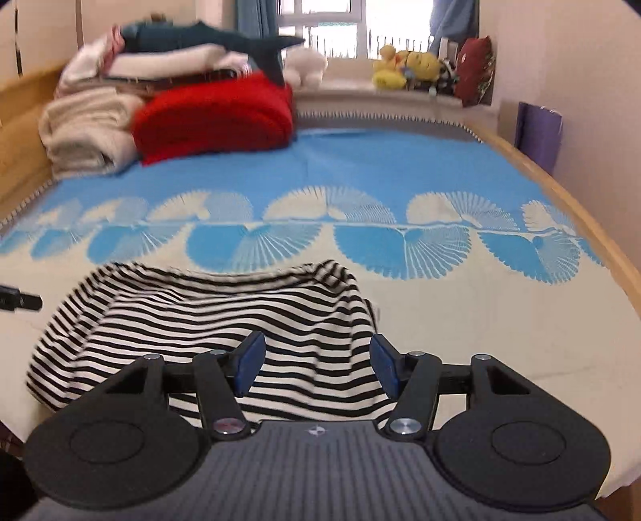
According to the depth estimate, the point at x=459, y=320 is 38.7 centimetres from the camera.
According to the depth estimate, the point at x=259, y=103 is 85.2 centimetres from the camera.
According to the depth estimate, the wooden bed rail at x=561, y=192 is 63.2 centimetres from the camera.
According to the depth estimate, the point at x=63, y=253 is 55.8 centimetres from the camera.
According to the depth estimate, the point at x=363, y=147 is 94.4 centimetres from the camera.
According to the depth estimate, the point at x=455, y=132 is 113.5 centimetres from the camera.
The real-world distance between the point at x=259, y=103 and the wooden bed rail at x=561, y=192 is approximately 97.2 centimetres.
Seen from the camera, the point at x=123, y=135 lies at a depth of 89.0 centimetres.
